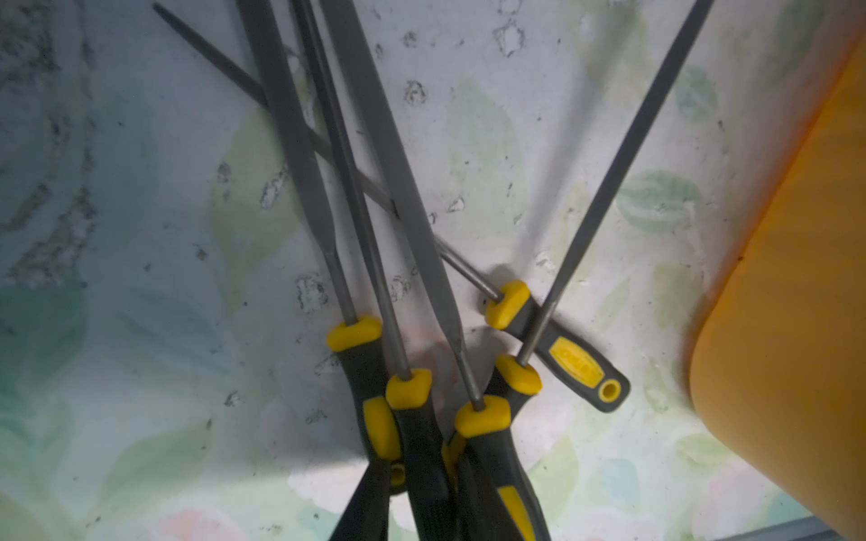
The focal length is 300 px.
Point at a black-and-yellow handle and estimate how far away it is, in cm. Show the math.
Location: (431, 497)
Edge pixels: (403, 459), (442, 453)
Size in the image = √((442 − 403)² + (459 − 453)²) = 39 px
Actual size ≈ 1.1 cm
Distance from the camera = focal length × actual size / size in the image = 300 × 1.1 / 39 = 8.5 cm
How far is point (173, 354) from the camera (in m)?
0.091
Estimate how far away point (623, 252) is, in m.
0.107
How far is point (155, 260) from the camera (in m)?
0.084
